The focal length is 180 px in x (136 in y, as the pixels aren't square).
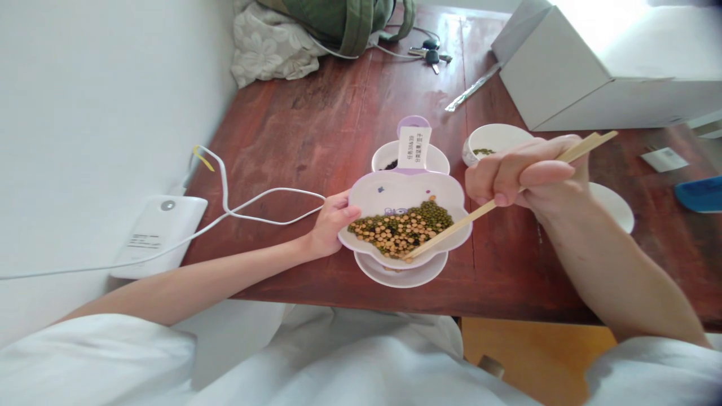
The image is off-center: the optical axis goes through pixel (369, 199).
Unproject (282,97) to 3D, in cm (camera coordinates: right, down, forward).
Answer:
(-17.8, -27.6, 36.4)

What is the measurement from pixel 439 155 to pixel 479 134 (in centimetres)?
8.6

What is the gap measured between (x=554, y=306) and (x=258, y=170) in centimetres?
55.3

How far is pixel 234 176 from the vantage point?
12.07 inches

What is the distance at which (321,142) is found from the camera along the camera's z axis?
0.336m

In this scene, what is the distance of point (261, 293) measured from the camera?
10.01 inches

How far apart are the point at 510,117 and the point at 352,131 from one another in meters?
0.342

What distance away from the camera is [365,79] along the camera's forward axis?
39.6 cm

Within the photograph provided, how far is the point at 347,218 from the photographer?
0.541 feet

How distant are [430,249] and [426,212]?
0.057m

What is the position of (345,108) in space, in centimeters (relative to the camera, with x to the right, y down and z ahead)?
(-5.0, -24.9, 36.7)

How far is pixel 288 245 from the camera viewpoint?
22.2cm

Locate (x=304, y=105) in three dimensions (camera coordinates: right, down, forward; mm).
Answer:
(-133, -253, 360)

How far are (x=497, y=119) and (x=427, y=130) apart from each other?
13.19 inches

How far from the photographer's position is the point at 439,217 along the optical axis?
0.221 m

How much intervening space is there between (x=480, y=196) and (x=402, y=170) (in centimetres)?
7.6

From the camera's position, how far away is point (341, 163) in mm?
325

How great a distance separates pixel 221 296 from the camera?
0.729ft
